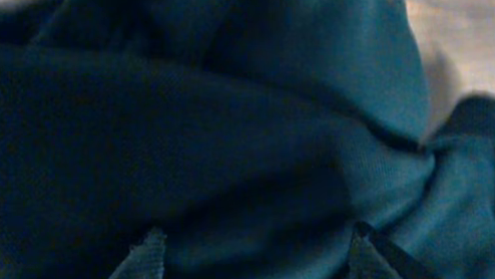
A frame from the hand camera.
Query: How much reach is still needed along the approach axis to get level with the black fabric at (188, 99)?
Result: 1.1 in
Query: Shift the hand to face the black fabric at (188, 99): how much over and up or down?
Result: Left by 0.7 in, up by 1.3 in
